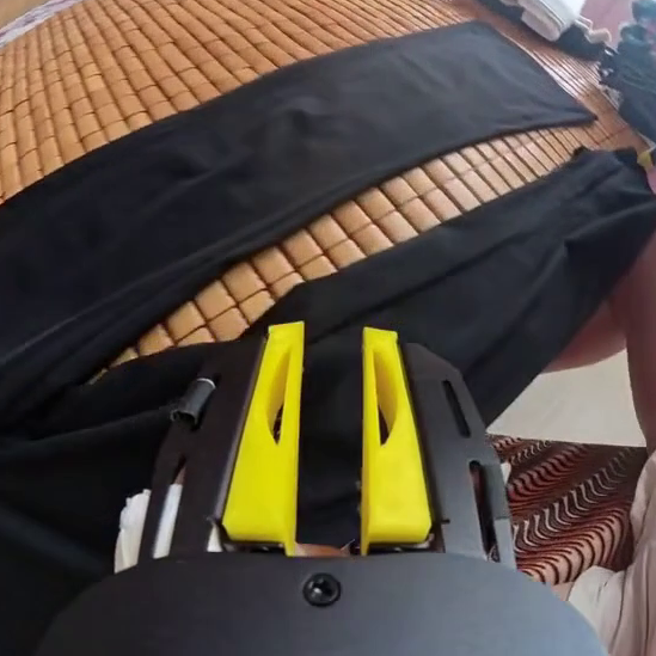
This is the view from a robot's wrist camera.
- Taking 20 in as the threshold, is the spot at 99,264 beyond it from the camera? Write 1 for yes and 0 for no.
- 0
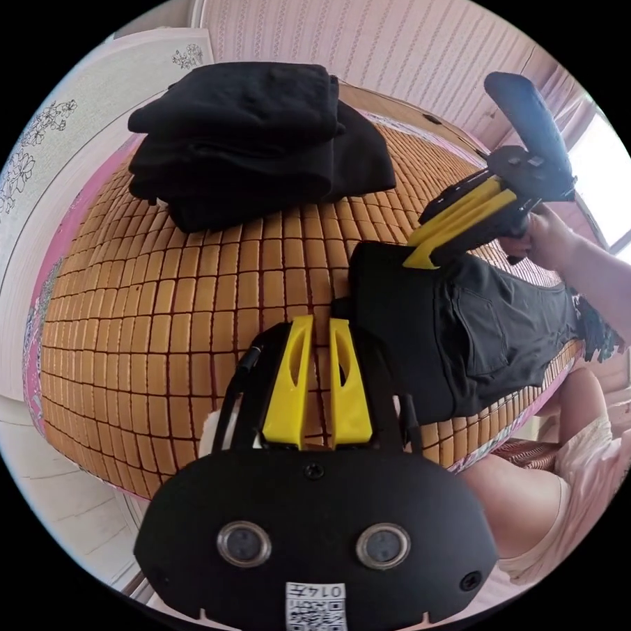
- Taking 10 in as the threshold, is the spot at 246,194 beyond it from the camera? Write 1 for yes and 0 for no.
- 0
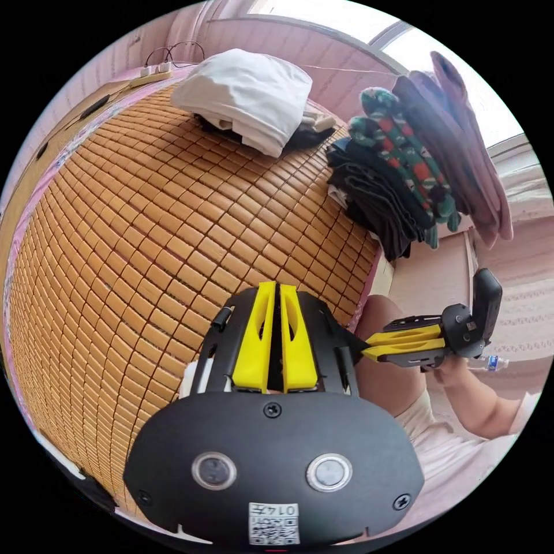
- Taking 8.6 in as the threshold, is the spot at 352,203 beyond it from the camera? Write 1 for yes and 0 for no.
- 1
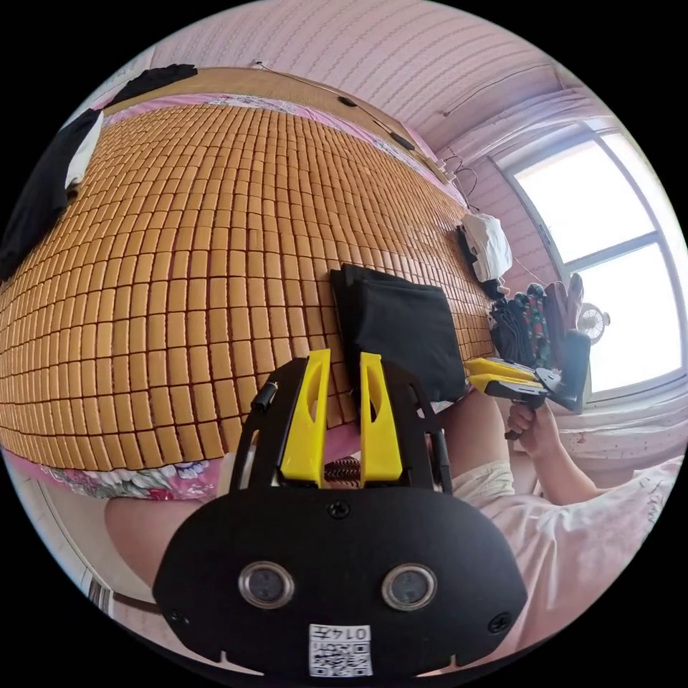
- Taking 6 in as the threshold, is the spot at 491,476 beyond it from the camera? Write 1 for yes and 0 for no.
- 1
